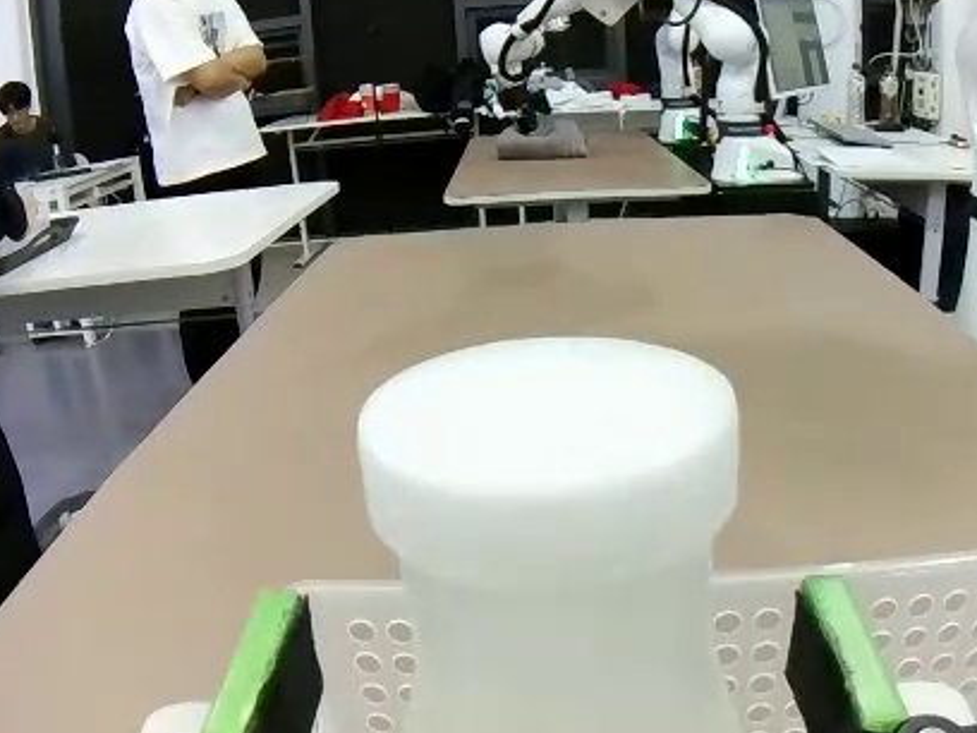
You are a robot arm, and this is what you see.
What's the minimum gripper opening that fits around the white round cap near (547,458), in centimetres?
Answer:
4.9 cm
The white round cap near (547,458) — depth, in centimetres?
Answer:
10.5 cm
